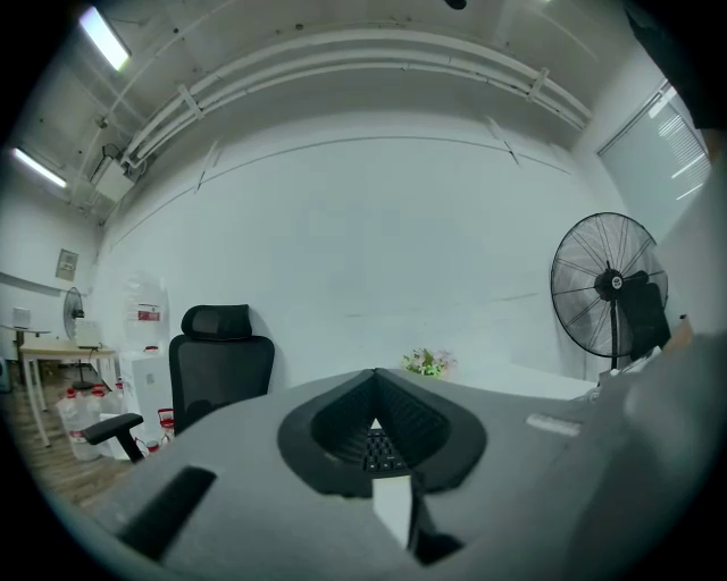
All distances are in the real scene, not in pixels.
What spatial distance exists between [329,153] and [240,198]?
0.613 m

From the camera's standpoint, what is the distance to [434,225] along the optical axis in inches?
29.82

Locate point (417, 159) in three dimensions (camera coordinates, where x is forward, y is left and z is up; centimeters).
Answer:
(83.5, -29.8, 75.0)

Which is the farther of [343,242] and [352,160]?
[352,160]

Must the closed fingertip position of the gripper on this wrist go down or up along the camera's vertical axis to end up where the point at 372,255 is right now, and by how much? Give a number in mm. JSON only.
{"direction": "up", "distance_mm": 195}

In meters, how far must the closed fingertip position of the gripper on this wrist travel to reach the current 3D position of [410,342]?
0.613

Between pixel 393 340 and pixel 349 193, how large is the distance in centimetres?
73.8

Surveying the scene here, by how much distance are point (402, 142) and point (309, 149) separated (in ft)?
1.930

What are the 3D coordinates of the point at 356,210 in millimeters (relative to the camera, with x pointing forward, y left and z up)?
(784, 48, 376)

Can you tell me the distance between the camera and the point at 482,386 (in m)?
0.619

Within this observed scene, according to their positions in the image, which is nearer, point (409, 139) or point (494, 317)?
point (494, 317)

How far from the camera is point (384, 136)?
881mm

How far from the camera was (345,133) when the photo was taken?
0.899 m

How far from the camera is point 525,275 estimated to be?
2.293 feet

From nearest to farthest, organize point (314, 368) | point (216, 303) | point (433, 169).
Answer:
point (314, 368) < point (216, 303) < point (433, 169)

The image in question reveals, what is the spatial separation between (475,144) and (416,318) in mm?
1276

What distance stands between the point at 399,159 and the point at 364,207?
402 mm

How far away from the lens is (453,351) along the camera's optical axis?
655 millimetres

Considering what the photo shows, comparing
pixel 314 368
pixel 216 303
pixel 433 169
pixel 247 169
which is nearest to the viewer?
pixel 314 368

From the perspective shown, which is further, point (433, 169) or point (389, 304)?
point (433, 169)

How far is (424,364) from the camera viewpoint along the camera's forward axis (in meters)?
0.522

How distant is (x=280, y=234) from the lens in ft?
2.560

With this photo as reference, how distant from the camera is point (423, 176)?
81.1 centimetres

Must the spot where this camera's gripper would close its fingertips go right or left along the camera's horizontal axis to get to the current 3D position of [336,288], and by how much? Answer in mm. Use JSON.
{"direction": "left", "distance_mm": 133}

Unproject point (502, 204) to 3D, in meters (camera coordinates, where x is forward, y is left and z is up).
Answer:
(0.771, -0.784, 0.480)

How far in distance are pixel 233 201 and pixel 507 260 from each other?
1594 millimetres

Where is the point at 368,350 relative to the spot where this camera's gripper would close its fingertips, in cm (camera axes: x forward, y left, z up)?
(56.4, -0.3, -20.0)
